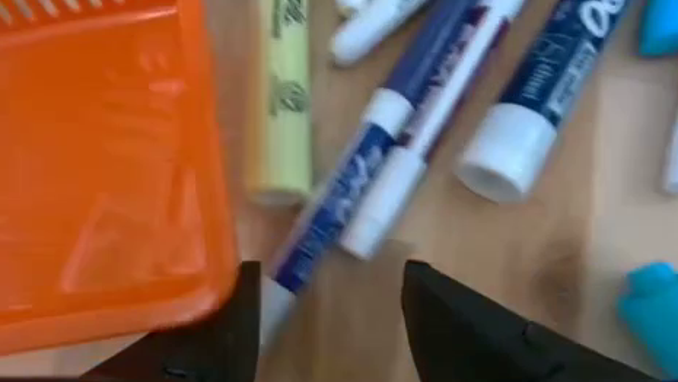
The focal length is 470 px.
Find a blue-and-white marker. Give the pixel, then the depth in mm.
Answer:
(331, 213), 123 mm

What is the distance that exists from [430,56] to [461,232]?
4.9 centimetres

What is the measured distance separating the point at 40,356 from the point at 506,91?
0.144m

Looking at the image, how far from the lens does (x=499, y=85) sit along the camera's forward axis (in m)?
0.142

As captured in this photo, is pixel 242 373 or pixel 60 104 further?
pixel 60 104

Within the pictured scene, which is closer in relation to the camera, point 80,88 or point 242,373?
point 242,373

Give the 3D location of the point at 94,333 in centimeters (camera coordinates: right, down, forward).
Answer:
(-3.9, 2.2, 7.0)

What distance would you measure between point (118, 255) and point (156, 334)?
0.218 feet

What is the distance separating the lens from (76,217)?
0.417 feet

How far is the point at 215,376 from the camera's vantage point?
6.3 centimetres

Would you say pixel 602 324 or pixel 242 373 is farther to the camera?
pixel 602 324

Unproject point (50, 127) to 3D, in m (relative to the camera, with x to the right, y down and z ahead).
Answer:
(-0.087, -0.019, 0.134)

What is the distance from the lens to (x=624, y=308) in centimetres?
11.7

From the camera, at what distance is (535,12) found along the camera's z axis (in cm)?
14.9

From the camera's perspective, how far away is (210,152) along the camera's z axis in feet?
0.264

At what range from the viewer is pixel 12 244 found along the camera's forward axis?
12.5 centimetres

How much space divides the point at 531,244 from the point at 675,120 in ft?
0.178

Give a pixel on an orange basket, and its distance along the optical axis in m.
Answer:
[13,155], 0.132 m

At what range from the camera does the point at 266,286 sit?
0.390 ft
